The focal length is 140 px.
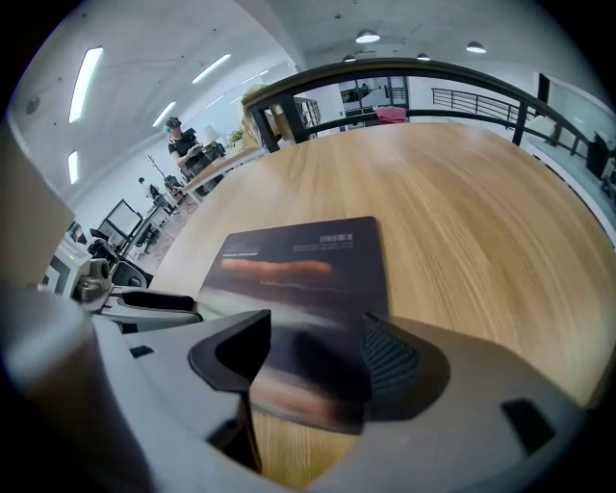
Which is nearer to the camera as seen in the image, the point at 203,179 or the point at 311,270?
the point at 311,270

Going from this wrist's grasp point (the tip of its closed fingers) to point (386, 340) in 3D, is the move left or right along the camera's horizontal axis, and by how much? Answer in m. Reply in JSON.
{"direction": "right", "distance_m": 0.045}

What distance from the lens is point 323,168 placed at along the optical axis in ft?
0.95

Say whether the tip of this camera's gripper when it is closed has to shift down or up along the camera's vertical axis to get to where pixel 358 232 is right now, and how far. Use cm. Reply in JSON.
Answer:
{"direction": "up", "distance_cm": 6.2}

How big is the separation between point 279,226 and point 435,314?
0.21 metres

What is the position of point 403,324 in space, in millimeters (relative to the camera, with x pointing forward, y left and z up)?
(66, -51, -46)

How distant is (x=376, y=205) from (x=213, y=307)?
248 millimetres

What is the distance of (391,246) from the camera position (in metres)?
0.14

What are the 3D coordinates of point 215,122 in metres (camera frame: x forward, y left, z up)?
(3.279, 3.108, 3.751)

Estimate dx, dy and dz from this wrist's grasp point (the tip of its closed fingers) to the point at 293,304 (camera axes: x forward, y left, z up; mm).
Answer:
(23, 12, -8)

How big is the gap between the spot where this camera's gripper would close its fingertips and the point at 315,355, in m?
0.04

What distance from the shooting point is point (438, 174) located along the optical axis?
0.18 metres

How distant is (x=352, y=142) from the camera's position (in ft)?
1.15

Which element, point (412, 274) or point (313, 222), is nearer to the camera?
point (412, 274)

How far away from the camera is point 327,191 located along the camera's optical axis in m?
0.23

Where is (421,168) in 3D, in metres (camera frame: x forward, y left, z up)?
(0.203, -0.191, 0.129)

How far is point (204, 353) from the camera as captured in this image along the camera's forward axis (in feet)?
0.12

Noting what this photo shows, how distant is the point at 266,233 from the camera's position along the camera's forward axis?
0.676 ft

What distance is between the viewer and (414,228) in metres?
0.14

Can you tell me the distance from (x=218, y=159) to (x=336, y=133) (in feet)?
4.64

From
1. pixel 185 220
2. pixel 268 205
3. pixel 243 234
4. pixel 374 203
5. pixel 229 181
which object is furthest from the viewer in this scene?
pixel 185 220

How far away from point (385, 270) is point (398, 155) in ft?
0.86

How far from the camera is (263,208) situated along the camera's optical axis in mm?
258

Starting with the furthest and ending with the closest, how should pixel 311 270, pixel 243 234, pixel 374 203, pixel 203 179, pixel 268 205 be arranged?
pixel 203 179 > pixel 268 205 > pixel 243 234 > pixel 374 203 > pixel 311 270

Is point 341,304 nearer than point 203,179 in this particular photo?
Yes

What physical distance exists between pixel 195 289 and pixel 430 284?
297mm

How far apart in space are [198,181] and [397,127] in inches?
56.62
